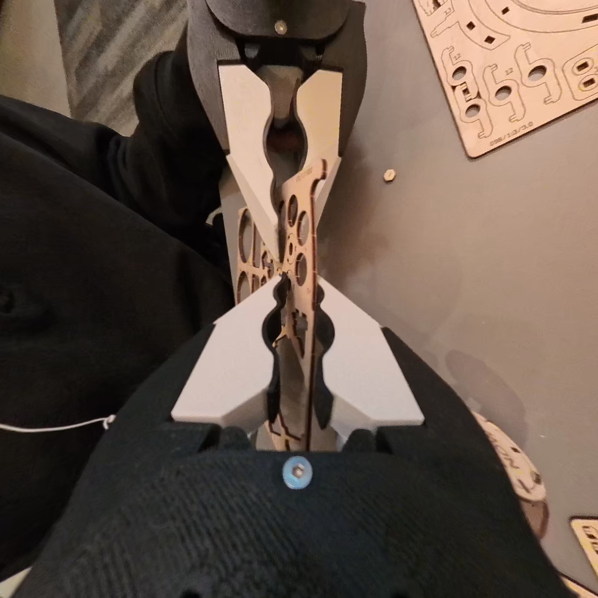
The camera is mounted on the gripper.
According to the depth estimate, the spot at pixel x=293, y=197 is 0.143 meters from the camera.
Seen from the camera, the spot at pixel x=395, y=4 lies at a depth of 0.182 meters.
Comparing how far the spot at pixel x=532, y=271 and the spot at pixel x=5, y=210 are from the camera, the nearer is the spot at pixel x=532, y=271.
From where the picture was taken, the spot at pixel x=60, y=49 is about 2.072 meters away.
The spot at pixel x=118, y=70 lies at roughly 1.662 meters from the camera.
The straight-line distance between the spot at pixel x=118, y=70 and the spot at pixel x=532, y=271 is 2.511 meters.
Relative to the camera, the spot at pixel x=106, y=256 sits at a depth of 0.244 meters.
